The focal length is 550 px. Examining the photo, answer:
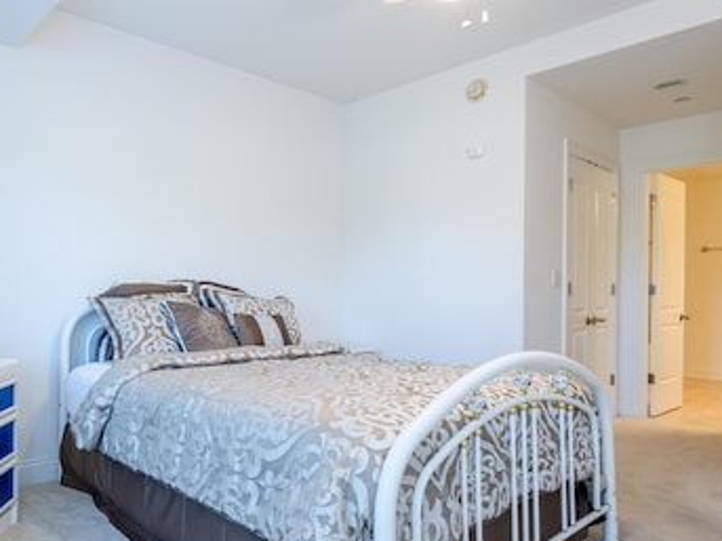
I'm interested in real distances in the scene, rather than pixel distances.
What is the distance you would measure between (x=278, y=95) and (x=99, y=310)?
222cm

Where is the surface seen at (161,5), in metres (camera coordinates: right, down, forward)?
(-1.07, -1.41, 2.77)

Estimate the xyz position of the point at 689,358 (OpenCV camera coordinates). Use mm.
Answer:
(3696, 1053, 7408)

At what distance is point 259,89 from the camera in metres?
3.88

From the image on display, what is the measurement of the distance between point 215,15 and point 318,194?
1690 millimetres

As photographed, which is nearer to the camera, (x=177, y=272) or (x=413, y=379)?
(x=413, y=379)

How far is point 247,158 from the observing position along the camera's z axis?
149 inches

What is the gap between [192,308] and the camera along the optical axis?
277cm

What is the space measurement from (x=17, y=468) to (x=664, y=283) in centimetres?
497

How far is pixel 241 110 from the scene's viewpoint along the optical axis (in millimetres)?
3735

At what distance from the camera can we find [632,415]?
196 inches

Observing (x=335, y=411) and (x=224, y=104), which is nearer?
(x=335, y=411)

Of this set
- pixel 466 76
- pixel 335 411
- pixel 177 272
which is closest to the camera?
pixel 335 411

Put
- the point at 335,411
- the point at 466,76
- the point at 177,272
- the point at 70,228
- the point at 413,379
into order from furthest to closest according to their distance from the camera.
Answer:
1. the point at 466,76
2. the point at 177,272
3. the point at 70,228
4. the point at 413,379
5. the point at 335,411

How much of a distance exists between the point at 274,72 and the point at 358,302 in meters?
1.83

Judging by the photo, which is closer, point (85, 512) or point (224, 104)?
point (85, 512)

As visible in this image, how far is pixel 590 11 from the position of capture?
3.32 m

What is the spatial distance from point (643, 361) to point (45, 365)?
4.50 metres

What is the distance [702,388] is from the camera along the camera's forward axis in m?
6.59

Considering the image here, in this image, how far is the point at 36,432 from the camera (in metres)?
2.55

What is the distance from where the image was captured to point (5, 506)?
6.55 ft

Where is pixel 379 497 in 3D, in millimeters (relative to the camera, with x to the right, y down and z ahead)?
(28, 504, 1237)

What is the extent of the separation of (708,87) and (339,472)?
3.94 meters
